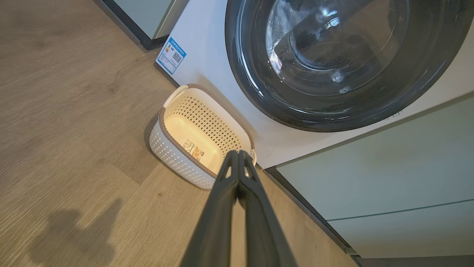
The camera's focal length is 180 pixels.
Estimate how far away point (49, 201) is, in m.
0.345
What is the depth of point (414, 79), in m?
0.390
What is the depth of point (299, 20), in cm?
44.6
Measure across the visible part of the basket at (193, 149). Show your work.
True span ≈ 25.1 cm
Edge pixels: (174, 170), (229, 113)
Span in the image = sqrt((229 - 174)^2 + (170 - 113)^2) = 79 px
